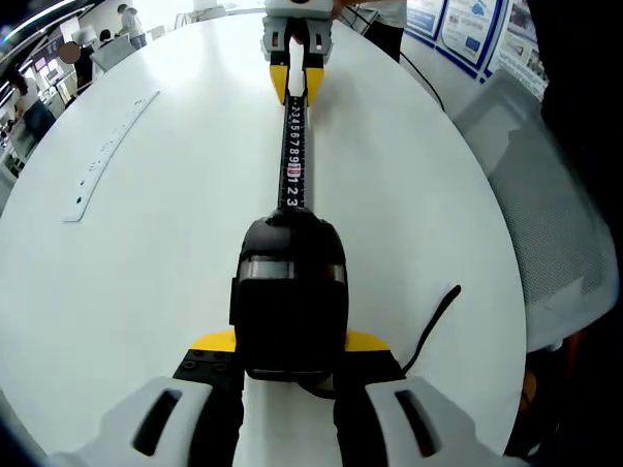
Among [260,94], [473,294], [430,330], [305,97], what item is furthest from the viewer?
[260,94]

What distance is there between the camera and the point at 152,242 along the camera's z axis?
15.5cm

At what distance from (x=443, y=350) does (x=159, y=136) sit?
1.305ft

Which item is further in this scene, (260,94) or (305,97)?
(260,94)

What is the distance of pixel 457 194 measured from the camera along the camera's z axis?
0.23 meters

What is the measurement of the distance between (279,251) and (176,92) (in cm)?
40.2

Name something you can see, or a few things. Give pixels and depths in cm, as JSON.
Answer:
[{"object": "blade", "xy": [294, 151], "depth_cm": 19.1}, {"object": "case", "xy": [289, 291], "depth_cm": 7.5}]

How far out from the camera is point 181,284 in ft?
0.47

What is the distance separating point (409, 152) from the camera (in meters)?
0.25

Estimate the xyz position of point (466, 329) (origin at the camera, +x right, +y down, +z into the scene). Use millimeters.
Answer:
(148, 89, 153)

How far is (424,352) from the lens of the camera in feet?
0.47

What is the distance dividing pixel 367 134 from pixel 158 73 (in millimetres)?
542

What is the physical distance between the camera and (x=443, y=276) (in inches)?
6.87

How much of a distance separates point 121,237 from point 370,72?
0.53 meters

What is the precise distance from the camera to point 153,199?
0.17 m

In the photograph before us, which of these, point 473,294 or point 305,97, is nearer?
point 473,294

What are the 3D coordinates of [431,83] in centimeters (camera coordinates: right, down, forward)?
(31.3, -38.1, 39.5)

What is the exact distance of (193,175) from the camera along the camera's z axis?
7.58 inches
